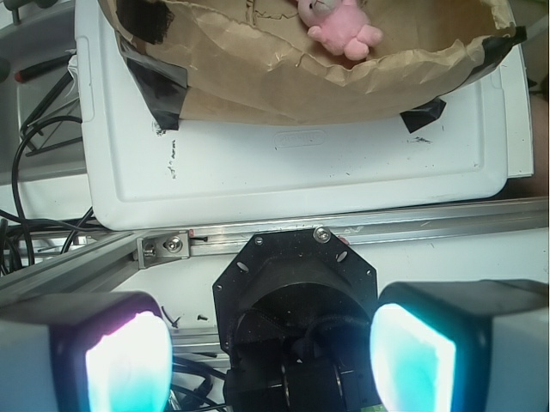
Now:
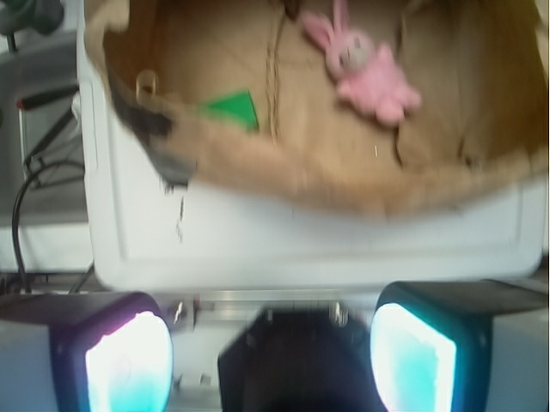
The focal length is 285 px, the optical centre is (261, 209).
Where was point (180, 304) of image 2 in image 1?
[174, 237]
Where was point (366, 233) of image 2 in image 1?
[343, 164]
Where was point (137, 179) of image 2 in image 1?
[130, 124]
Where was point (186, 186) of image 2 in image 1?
[176, 128]
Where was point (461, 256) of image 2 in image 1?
[432, 182]
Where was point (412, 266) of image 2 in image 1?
[387, 192]
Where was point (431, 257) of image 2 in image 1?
[404, 183]
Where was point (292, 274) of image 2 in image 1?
[278, 204]
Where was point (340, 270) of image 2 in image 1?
[322, 198]
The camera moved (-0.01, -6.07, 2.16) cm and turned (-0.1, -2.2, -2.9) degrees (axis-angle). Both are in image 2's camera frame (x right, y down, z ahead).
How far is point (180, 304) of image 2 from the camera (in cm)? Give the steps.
Same point in image 1: (174, 237)
Lens distortion: small
With the camera's turn undone = (174, 237) rotated by (0.1, 2.2, 2.9) degrees = (185, 232)
Disparity in y = 232 - 304 = -72 px
Pixels from centre = 232 - 209 = 23 px
Depth = (focal length * move down - pixels from centre * move ahead) / disparity = (285 * (-6.07) - 23 * 2.16) / (-72) = (-1729.95 - 49.68) / (-72) = -1779.63 / (-72) = 24.7 cm
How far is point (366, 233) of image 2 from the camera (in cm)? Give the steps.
Same point in image 1: (343, 164)
Lens distortion: small
With the camera's turn undone = (343, 164) rotated by (0.1, 2.2, 2.9) degrees = (357, 167)
Disparity in y = 167 - 233 = -66 px
Pixels from centre = 167 - 209 = -42 px
Depth = (focal length * move down - pixels from centre * move ahead) / disparity = (285 * (-6.07) - (-42) * 2.16) / (-66) = (-1729.95 - (-90.72)) / (-66) = -1639.23 / (-66) = 24.8 cm
